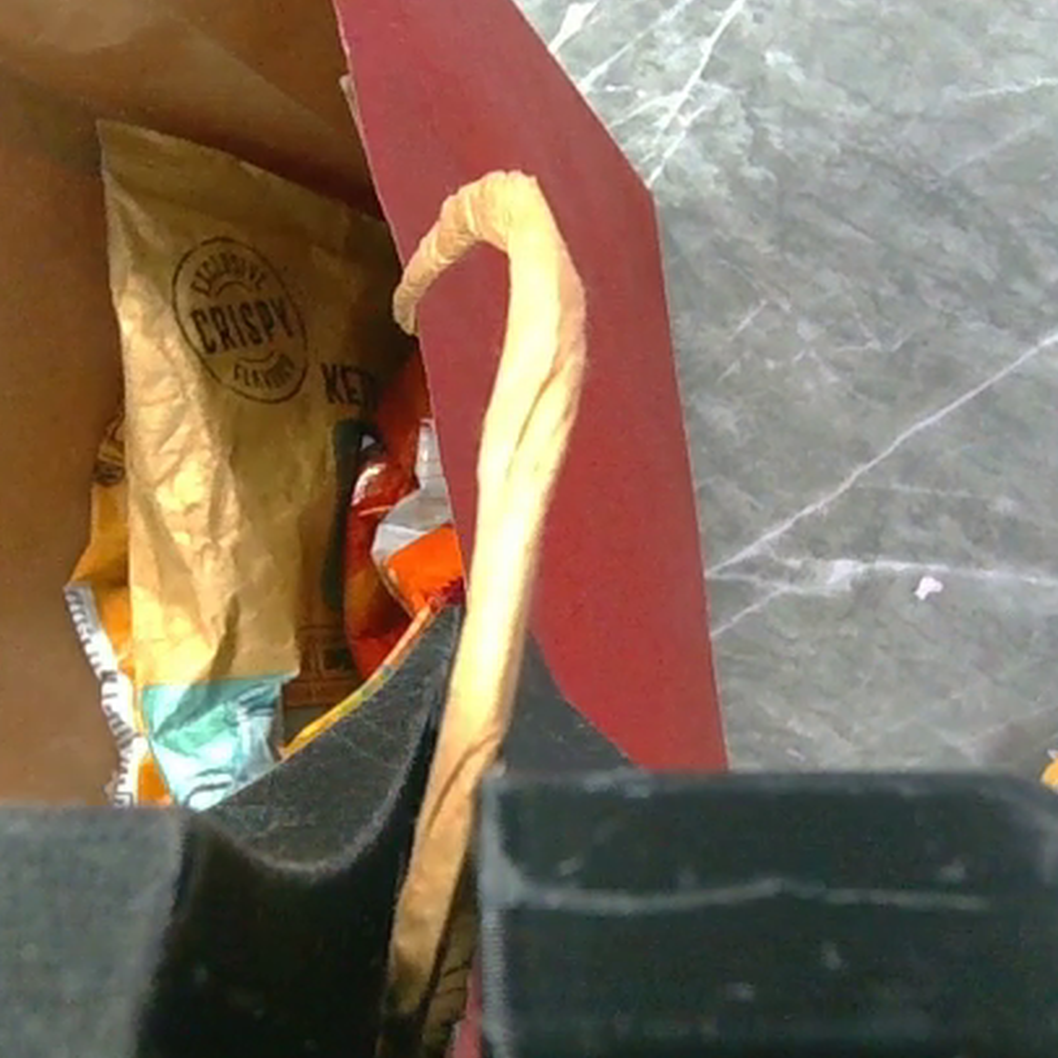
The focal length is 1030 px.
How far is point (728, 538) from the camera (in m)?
0.40
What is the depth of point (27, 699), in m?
0.29
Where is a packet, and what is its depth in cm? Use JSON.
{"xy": [261, 342], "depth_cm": 26.6}
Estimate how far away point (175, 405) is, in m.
0.25
